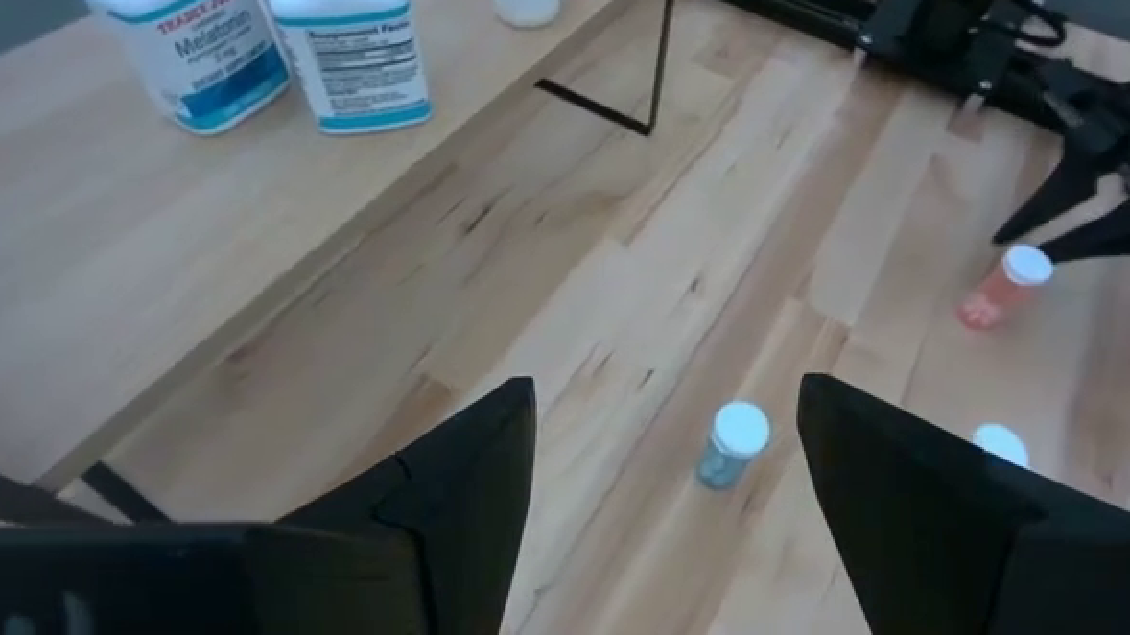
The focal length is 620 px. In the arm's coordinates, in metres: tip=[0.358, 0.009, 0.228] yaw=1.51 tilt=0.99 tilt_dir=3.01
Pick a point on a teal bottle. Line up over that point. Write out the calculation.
Teal bottle: pixel (733, 447)
Where the gripper would land: (584, 625)
Error right in the picture ≈ 0.065 m
Error up in the picture ≈ 0.067 m
Picture right, in the arm's axes = (cos(yaw), sin(yaw)) = (cos(1.51), sin(1.51)) = (0.061, 0.998)
Picture up, in the arm's axes = (-sin(yaw), cos(yaw)) = (-0.998, 0.061)
Move = error right * picture right + error up * picture up = 0.065 * (0.061, 0.998) + 0.067 * (-0.998, 0.061) = (-0.063, 0.069) m
Goal = tip + move = (0.358, 0.009) + (-0.063, 0.069) = (0.295, 0.078) m
Length of the move = sqrt((-0.063)^2 + 0.069^2) = 0.093 m
Lined up already (within 0.02 m)? 0.093 >= 0.02, so no
